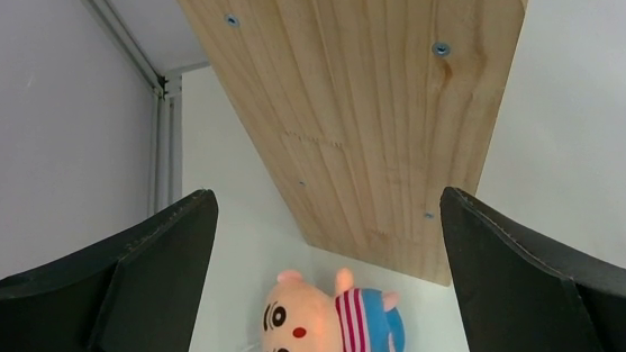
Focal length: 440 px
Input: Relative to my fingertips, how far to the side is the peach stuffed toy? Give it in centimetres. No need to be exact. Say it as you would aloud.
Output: left one centimetre
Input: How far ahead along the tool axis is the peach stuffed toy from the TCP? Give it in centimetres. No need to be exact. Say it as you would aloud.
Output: seven centimetres
